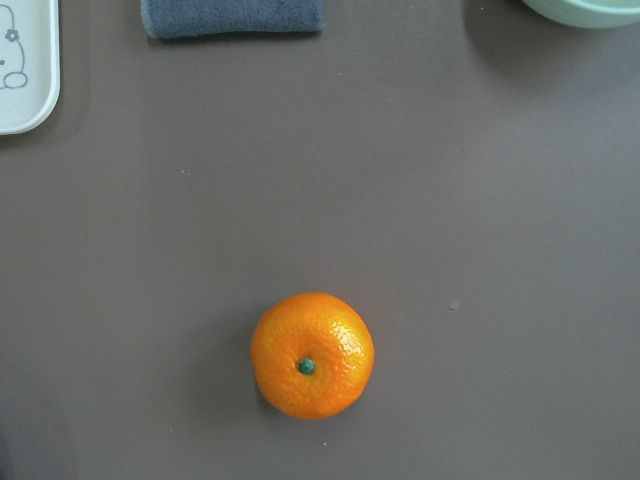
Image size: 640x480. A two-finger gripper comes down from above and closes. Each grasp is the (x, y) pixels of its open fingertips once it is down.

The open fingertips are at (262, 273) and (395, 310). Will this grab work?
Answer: No

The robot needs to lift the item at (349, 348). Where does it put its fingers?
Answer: [[248, 314], [378, 387]]

